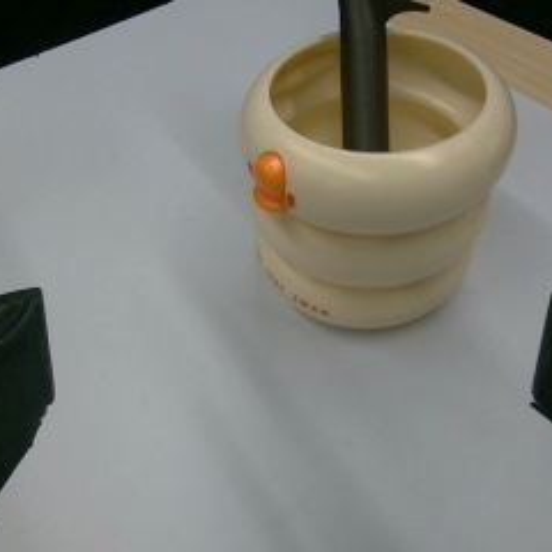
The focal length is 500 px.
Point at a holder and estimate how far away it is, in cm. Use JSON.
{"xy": [373, 192], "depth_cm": 16.1}
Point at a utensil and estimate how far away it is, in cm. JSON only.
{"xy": [362, 70], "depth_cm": 18.5}
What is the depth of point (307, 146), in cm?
16.3
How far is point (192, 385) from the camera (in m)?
0.23
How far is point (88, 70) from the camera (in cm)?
40.0
